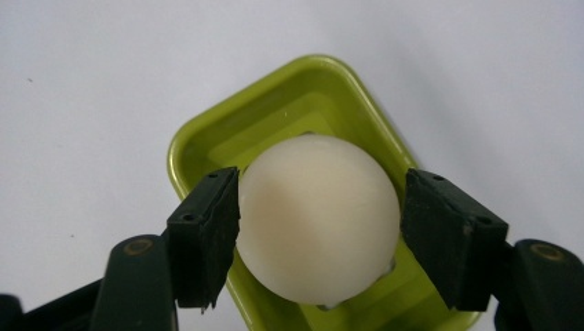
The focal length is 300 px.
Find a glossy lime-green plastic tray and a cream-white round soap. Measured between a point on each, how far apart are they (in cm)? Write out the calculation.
Glossy lime-green plastic tray: at (310, 97), depth ~ 14.9 cm
Cream-white round soap: at (318, 206), depth ~ 11.2 cm
Difference in the image plane ~ 4.9 cm
Depth difference = 14.9 - 11.2 = 3.7 cm
Distance = sqrt(difference in the image plane**2 + depth difference**2) = sqrt(4.9**2 + 3.7**2) = 6.1 cm
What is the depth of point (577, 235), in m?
0.146
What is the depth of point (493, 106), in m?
0.158
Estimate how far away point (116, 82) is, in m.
0.174
